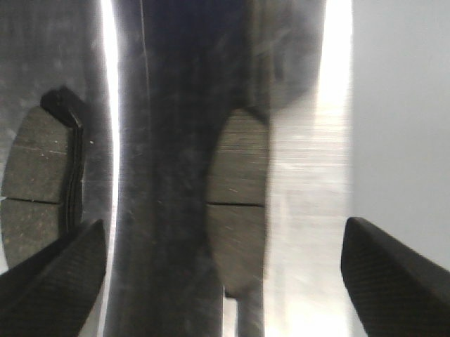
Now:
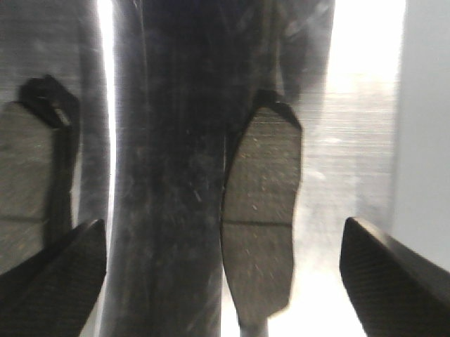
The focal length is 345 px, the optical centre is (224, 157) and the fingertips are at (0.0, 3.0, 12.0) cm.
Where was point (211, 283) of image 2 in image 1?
[200, 258]
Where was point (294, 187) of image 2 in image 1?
[265, 173]
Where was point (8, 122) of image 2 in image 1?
[32, 122]
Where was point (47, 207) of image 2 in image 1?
[62, 192]
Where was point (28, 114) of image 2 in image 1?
[48, 116]
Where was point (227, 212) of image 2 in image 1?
[210, 195]
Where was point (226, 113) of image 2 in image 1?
[209, 115]
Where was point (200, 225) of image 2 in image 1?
[190, 209]
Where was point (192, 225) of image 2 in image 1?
[183, 209]
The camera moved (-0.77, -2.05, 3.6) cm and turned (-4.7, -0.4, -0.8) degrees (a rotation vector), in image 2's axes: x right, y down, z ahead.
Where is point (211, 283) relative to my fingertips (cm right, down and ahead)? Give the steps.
Match in image 1: (200, 258)
Lens distortion: small
Without the rotation = (200, 258) rotated by (4.7, 0.4, 0.8) degrees = (202, 228)
Parallax in y = 228 - 283 = -55 px
Pixels from centre = 228 - 157 = 71 px
Depth = (focal length * move down - pixels from centre * move ahead) / parallax = (345 * (-2.05) - 71 * 3.6) / (-55) = (-707.25 - 255.6) / (-55) = -962.85 / (-55) = 17.5 cm
Right of the camera = (x - centre x) * depth / focal length = (211 - 224) * 17.5 / 345 = -0.7 cm
Down from the camera = (y - centre y) * depth / focal length = (283 - 157) * 17.5 / 345 = 6.4 cm
Offset = (right, down, depth) - fingertips = (-0.7, 6.4, 17.5) - (0.0, 3.0, 12.0) = (-0.7, 3.4, 5.5) cm
If I closed now, would that point be between the fingertips? no
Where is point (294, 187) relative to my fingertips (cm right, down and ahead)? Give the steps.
Match in image 1: (265, 173)
Lens distortion: small
Without the rotation = (265, 173) rotated by (4.7, 0.4, 0.8) degrees = (267, 145)
Parallax in y = 145 - 187 = -42 px
Pixels from centre = 145 - 157 = -12 px
Depth = (focal length * move down - pixels from centre * move ahead) / parallax = (345 * (-2.05) - (-12) * 3.6) / (-42) = (-707.25 - (-43.2)) / (-42) = -664.05 / (-42) = 15.8 cm
Right of the camera = (x - centre x) * depth / focal length = (294 - 224) * 15.8 / 345 = 3.2 cm
Down from the camera = (y - centre y) * depth / focal length = (187 - 157) * 15.8 / 345 = 1.4 cm
Offset = (right, down, depth) - fingertips = (3.2, 1.4, 15.8) - (0.0, 3.0, 12.0) = (3.2, -1.6, 3.8) cm
If I closed now, would that point be between the fingertips? no
